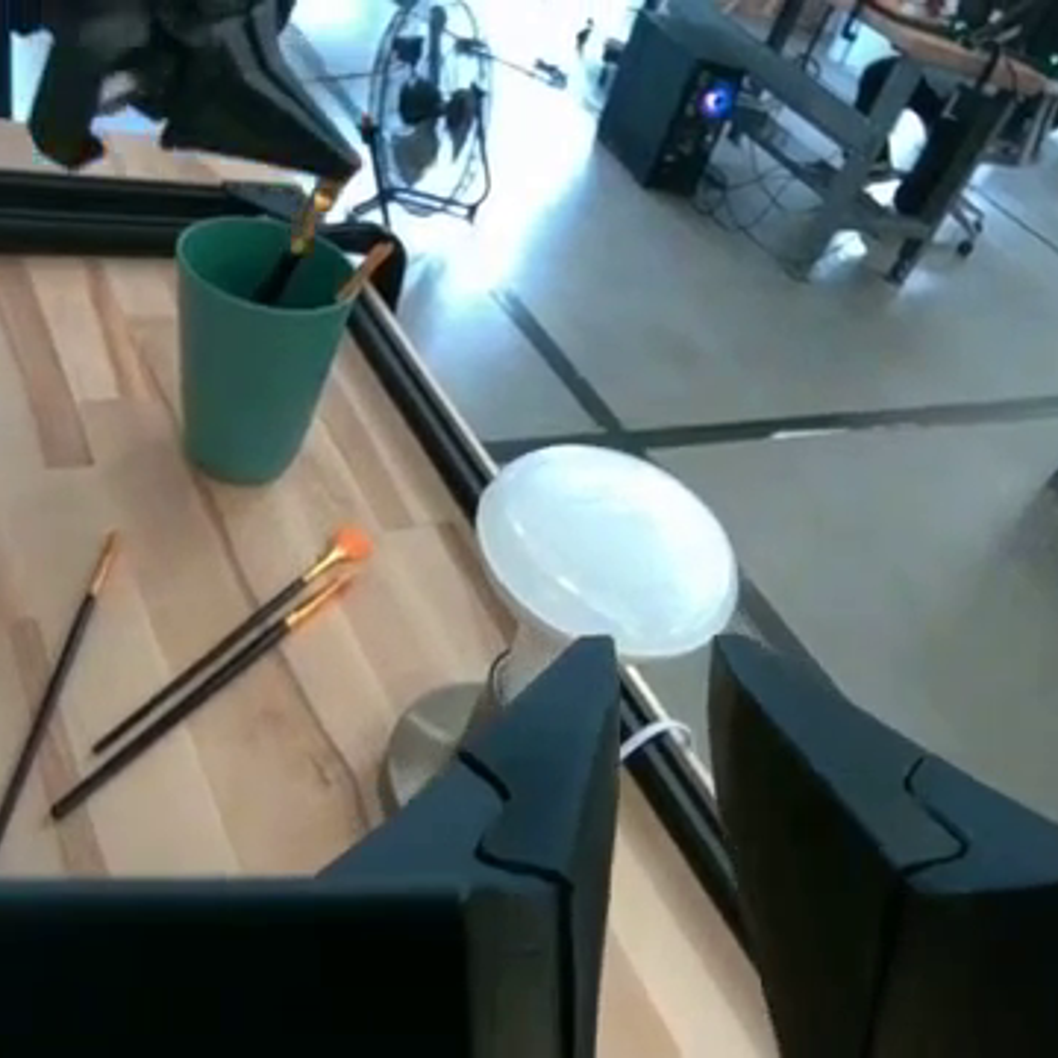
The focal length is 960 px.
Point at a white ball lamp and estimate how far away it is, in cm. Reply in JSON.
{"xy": [603, 553], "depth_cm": 31.6}
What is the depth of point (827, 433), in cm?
263.2
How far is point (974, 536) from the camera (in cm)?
248.7
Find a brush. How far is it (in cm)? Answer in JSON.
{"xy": [289, 268], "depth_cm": 49.3}
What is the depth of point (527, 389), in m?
2.305
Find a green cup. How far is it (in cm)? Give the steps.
Position in the image: (268, 371)
Opposite edges: (264, 218), (264, 483)
Span in pixels = 483 − 218 = 265 px
Actual span ≈ 13.8 cm
Distance = focal length × actual span / span in pixels = 960 × 13.8 / 265 = 50.0 cm
